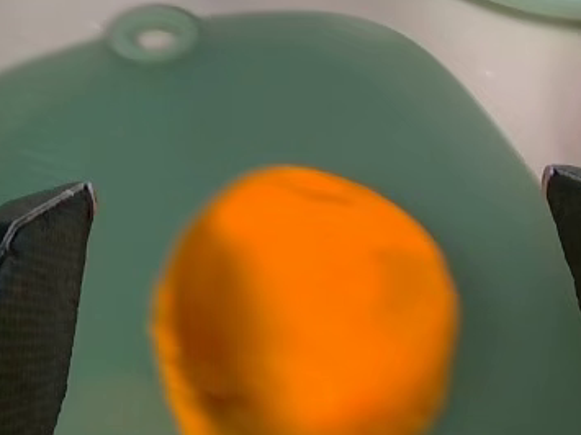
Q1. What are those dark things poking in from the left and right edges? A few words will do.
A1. The gripper's fingers

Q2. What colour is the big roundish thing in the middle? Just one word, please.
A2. Orange

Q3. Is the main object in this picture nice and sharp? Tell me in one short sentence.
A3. No, the main object looks quite blurry.

Q4. The point at <272, 0> and the point at <177, 404>: which one is nearer to the camera? Format: JSON
A4. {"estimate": "point at <177, 404>"}

Q5. Range to the point at <450, 82>, in mm? Format: JSON
A5. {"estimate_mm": 251}

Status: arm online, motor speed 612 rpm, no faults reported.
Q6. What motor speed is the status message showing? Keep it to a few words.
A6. 612 rpm

Q7. How far does the orange fruit at <305, 319> lie from the point of view of this shot, in mm? Format: JSON
A7. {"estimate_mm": 133}

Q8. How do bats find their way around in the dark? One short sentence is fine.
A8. Many bats make high-pitched calls and listen for the echoes.

